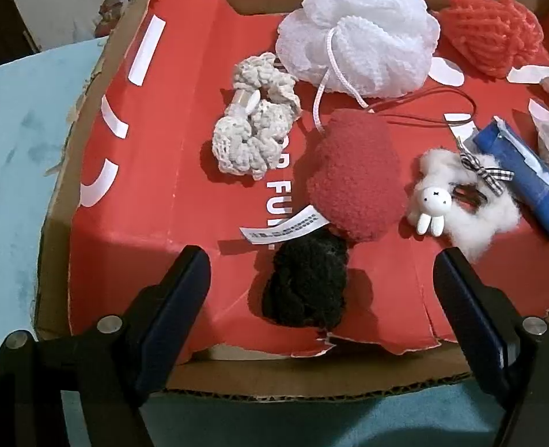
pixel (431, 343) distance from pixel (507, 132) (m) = 0.125
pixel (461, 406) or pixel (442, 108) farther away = pixel (442, 108)
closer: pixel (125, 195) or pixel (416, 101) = pixel (125, 195)
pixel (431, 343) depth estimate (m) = 0.131
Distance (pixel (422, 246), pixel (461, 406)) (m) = 0.083
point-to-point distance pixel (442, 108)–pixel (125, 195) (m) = 0.189
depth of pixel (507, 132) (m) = 0.165
